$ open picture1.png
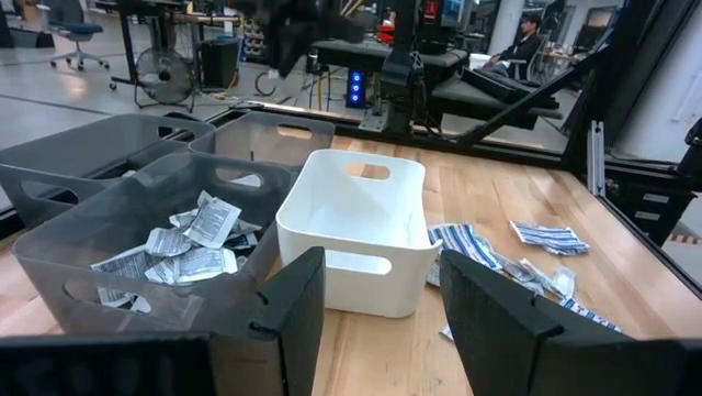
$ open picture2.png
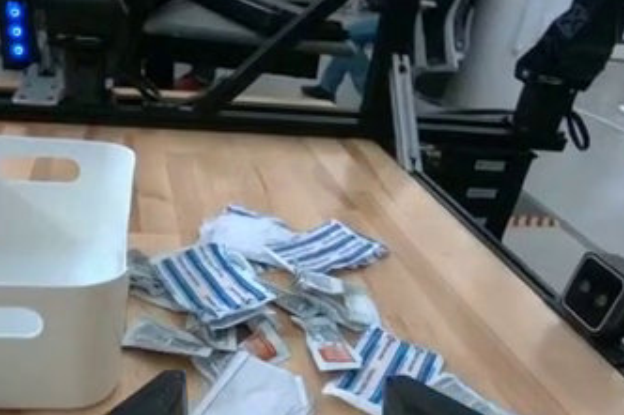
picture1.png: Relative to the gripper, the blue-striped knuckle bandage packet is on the right.
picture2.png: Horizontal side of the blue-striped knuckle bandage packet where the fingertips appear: right
